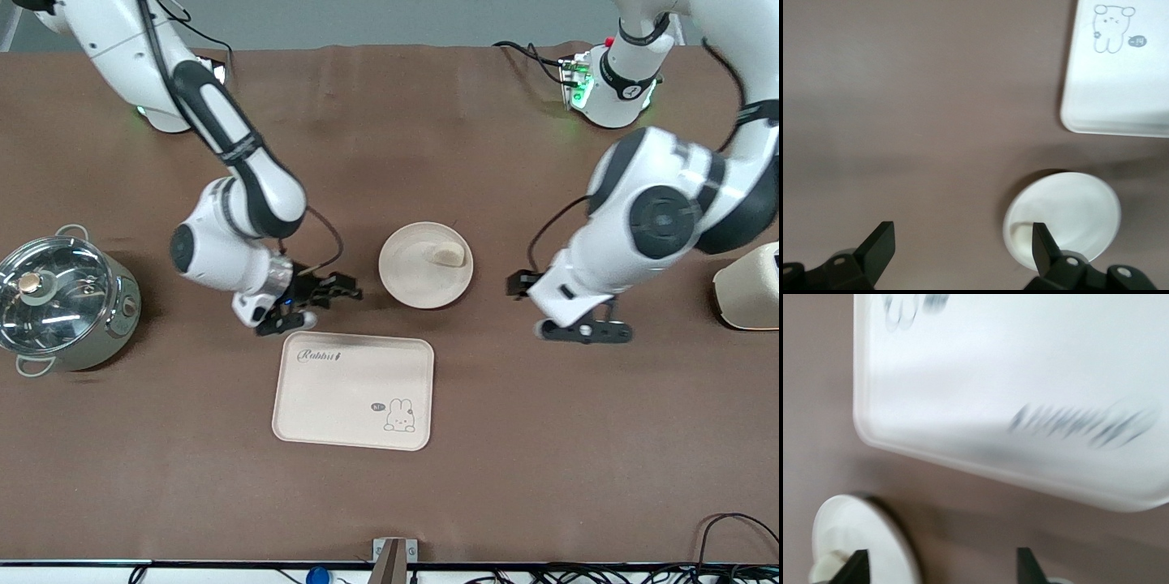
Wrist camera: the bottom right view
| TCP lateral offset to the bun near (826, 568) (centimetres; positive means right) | -16.4 |
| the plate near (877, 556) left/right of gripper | left |
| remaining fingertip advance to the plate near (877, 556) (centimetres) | 13.2 |
